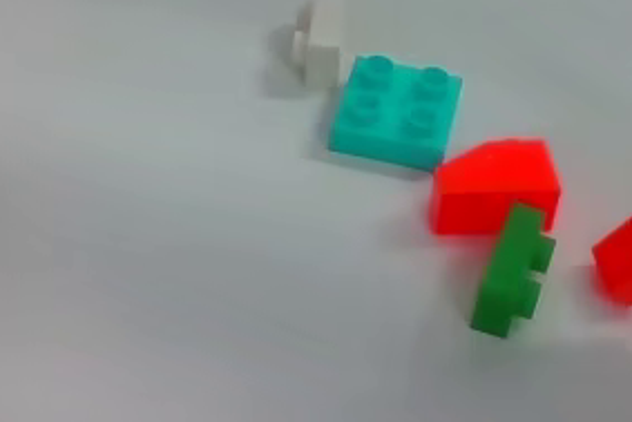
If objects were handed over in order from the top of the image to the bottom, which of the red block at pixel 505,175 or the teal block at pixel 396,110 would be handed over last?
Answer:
the red block
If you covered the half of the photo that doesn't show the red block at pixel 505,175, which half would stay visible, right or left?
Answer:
right
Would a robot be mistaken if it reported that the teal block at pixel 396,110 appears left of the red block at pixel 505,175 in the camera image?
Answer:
no
